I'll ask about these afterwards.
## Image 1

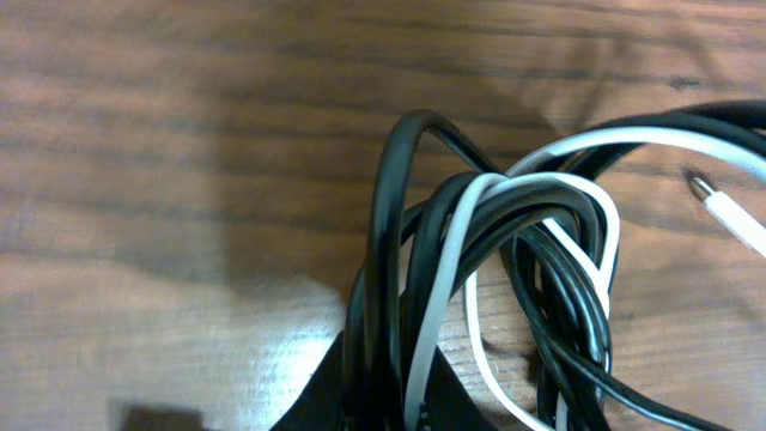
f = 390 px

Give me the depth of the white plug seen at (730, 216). Approx. 12.9 cm.
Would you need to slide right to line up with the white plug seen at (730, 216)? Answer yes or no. Yes.
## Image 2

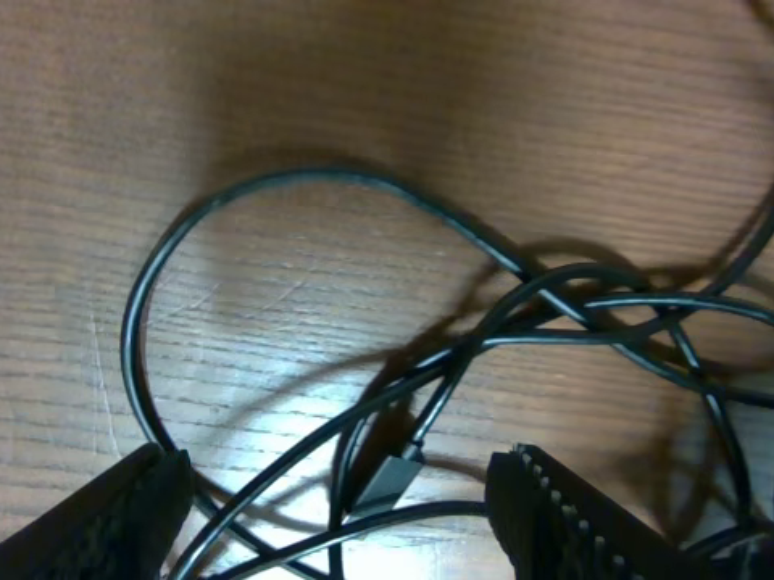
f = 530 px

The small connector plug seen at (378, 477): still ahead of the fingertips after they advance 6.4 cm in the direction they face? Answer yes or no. No.
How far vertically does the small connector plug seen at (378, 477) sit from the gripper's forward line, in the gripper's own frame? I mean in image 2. 5.2 cm down.
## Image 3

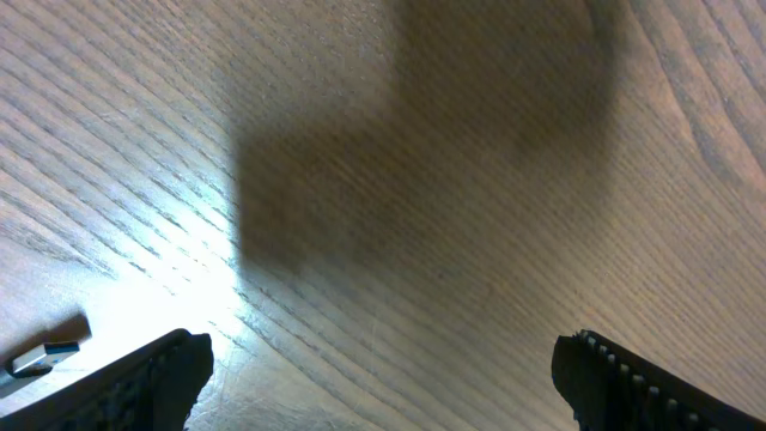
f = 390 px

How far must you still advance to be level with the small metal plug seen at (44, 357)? Approx. 2.8 cm.
